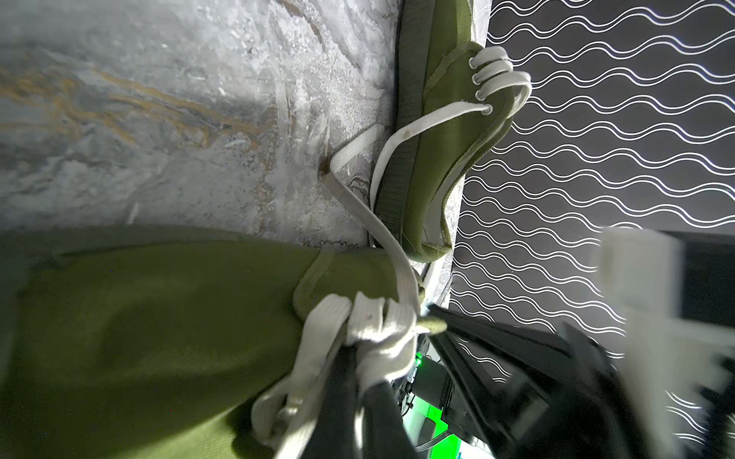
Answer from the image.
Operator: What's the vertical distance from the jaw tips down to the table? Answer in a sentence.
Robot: The drop is 7.5 cm.
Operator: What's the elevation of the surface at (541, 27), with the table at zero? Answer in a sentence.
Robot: It's 8.1 cm up.
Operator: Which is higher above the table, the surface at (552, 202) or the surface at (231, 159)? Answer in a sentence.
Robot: The surface at (552, 202) is higher.
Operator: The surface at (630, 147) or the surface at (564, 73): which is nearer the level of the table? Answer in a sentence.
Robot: It's the surface at (564, 73).
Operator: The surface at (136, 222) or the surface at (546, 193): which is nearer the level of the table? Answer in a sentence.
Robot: It's the surface at (136, 222).
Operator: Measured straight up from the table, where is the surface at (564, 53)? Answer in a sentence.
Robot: Its height is 12.8 cm.
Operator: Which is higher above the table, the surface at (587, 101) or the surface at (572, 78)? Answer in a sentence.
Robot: The surface at (587, 101) is higher.
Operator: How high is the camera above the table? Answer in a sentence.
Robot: The camera is at 11.2 cm.
